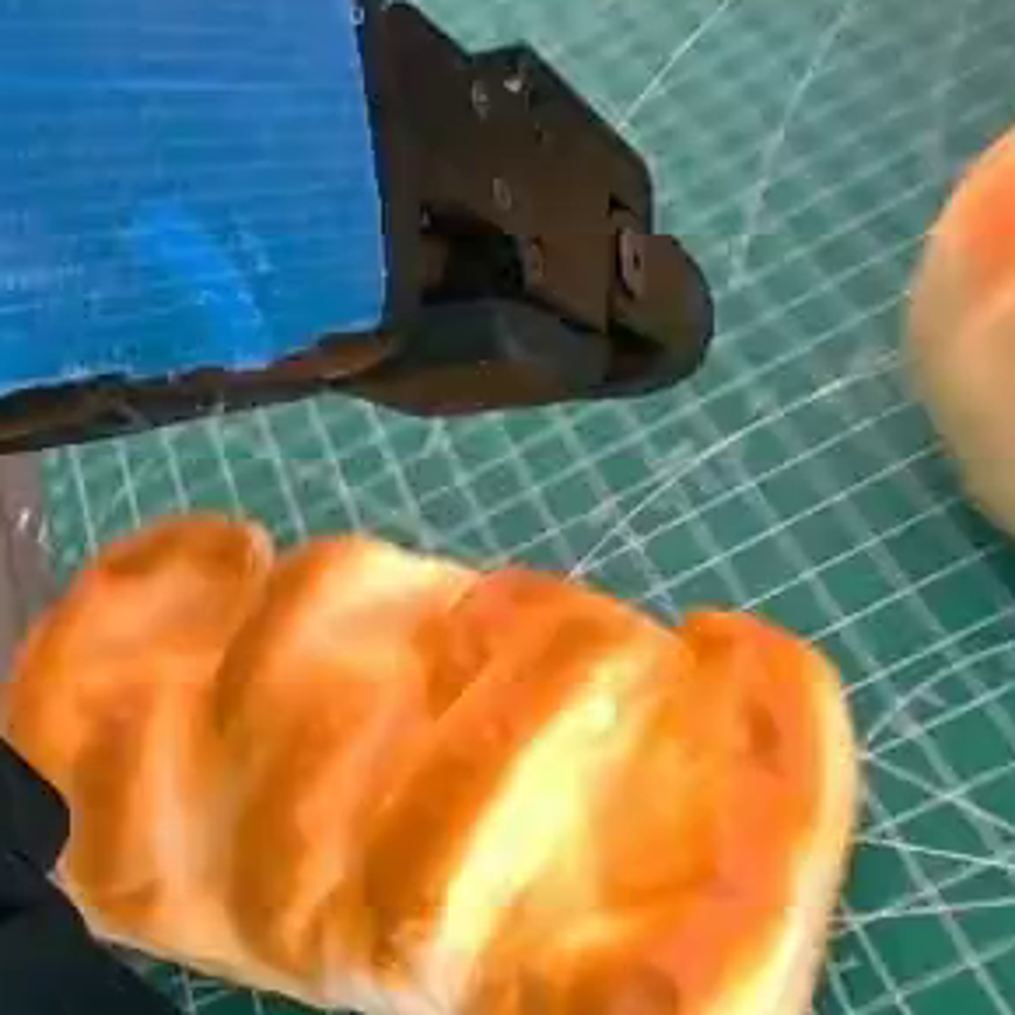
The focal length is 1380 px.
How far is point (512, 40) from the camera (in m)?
0.302
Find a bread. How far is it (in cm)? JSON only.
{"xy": [523, 824], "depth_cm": 14.5}
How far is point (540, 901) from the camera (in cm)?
14.3
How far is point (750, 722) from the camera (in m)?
0.147
